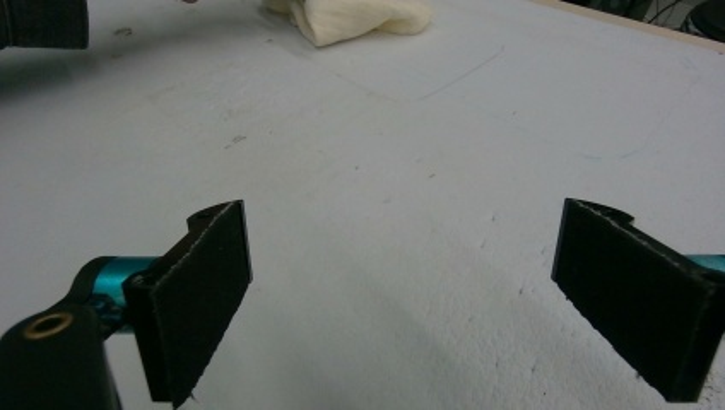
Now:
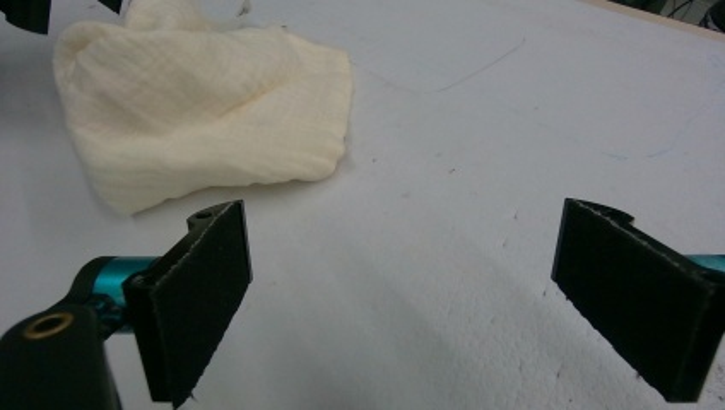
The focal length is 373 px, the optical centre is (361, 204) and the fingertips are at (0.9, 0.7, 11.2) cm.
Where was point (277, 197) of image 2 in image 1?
[263, 204]
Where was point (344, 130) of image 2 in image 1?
[327, 139]
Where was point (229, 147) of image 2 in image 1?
[215, 156]
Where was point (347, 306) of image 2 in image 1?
[330, 308]
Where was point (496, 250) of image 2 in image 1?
[475, 251]
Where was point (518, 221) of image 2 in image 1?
[496, 222]
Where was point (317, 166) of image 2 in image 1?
[301, 174]
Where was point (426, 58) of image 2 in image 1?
[408, 68]
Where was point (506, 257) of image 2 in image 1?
[484, 257]
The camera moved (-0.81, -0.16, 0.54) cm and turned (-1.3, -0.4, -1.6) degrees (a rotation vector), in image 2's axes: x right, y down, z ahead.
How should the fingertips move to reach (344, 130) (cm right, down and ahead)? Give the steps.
In image 1: (327, 139)
Lens distortion: small
Without the rotation = (327, 139) rotated by (1.3, 0.4, 1.6) degrees = (331, 129)
Parallax in x = 331 - 344 = -13 px
Pixels from centre = 331 - 361 = -30 px
Depth = (focal length * move right - pixels from centre * move ahead) / parallax = (373 * (-0.81) - (-30) * 0.54) / (-13) = (-302.13 - (-16.2)) / (-13) = -285.93 / (-13) = 22.0 cm
Right of the camera = (x - centre x) * depth / focal length = (344 - 361) * 22.0 / 373 = -1.0 cm
Down from the camera = (y - centre y) * depth / focal length = (130 - 204) * 22.0 / 373 = -4.4 cm
From the fingertips = (right, down, depth) - fingertips = (-1.0, -4.4, 22.0) - (0.9, 0.7, 11.2) = (-1.9, -5.1, 10.8) cm
Between the fingers? no
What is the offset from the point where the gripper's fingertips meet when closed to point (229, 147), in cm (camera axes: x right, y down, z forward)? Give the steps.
In image 1: (215, 156)
Lens distortion: small, but the parallax is too slight for a reliable depth
Depth: about 18.9 cm
Right of the camera = (x - centre x) * depth / focal length = (229 - 361) * 18.9 / 373 = -6.7 cm
Down from the camera = (y - centre y) * depth / focal length = (147 - 204) * 18.9 / 373 = -2.9 cm
From the fingertips = (right, down, depth) - fingertips = (-6.7, -2.9, 18.9) - (0.9, 0.7, 11.2) = (-7.6, -3.6, 7.7) cm
Between the fingers? no
